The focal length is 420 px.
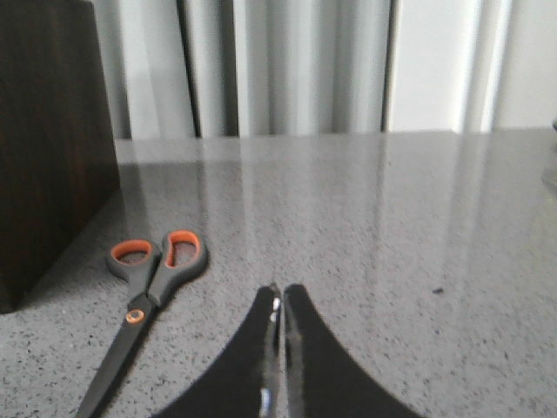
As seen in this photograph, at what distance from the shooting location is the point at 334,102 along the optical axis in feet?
2.47

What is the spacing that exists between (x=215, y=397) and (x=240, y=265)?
27.7 cm

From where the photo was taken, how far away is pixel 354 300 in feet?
0.96

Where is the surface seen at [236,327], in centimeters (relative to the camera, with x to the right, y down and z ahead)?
(-2.9, 8.0, 26.8)

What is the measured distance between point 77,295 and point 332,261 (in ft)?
0.62

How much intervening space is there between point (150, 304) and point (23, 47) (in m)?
0.20

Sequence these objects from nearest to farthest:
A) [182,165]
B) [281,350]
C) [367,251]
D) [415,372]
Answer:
[281,350]
[415,372]
[367,251]
[182,165]

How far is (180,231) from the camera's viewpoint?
0.37 m

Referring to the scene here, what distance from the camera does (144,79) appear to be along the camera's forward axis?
27.61 inches

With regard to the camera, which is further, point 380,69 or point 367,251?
point 380,69

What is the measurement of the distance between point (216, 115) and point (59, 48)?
38.5 cm

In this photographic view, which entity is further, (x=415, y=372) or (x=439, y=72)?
(x=439, y=72)

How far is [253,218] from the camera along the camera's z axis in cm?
42.7

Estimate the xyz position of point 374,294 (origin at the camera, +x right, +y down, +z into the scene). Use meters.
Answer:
(0.065, 0.067, 0.300)

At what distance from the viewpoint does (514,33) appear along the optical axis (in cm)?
71.2

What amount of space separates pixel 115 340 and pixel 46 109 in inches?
7.51

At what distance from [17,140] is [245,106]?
1.505 feet

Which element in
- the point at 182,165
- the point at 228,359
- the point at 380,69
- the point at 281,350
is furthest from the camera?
the point at 380,69

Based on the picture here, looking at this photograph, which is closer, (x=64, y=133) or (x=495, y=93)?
(x=64, y=133)

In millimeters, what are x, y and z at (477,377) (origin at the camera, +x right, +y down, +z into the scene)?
(103, 94, 227)

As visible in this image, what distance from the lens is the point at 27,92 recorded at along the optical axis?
305mm

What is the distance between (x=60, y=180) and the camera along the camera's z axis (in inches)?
13.88

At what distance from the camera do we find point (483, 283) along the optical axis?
310 millimetres
